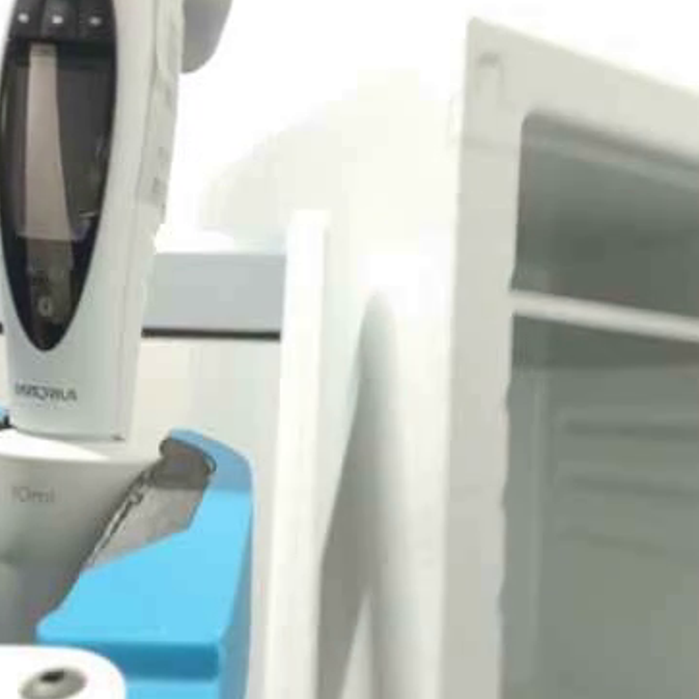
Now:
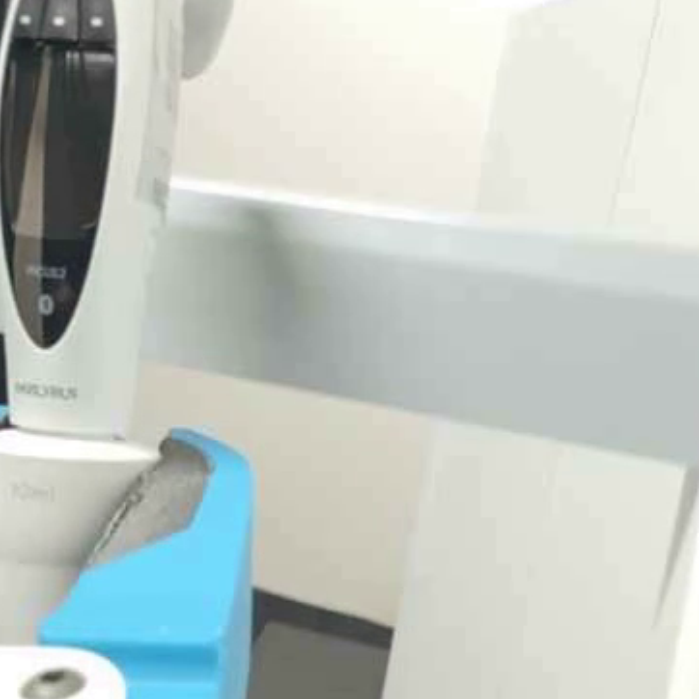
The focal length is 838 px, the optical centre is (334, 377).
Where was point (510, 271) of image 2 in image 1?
[176, 252]
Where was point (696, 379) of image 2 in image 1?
[270, 292]
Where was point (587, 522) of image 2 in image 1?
[272, 461]
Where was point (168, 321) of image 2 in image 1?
out of view
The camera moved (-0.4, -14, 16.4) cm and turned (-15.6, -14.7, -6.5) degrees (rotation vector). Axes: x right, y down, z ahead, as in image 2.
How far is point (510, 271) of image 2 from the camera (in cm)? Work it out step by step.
Same point in image 1: (176, 252)
Lens distortion: small
Corrected for the turn = (176, 252) rotated by (15.6, 14.7, 6.5) degrees = (420, -1)
Shift in y = -1 - 271 = -272 px
Pixels from centre = -1 - 377 = -378 px
Depth = (focal length × move down - pixels from centre × move ahead) / shift = (838 × (-14) - (-378) × 16.4) / (-272) = (-11732 - (-6199.2)) / (-272) = -5532.8 / (-272) = 20.3 cm
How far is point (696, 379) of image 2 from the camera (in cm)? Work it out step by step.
Same point in image 1: (270, 292)
Lens distortion: small
Corrected for the turn = (270, 292) rotated by (15.6, 14.7, 6.5) degrees = (516, 50)
Shift in y = 50 - 379 = -329 px
Pixels from centre = 50 - 377 = -327 px
Depth = (focal length × move down - pixels from centre × move ahead) / shift = (838 × (-14) - (-327) × 16.4) / (-329) = (-11732 - (-5362.8)) / (-329) = -6369.2 / (-329) = 19.4 cm
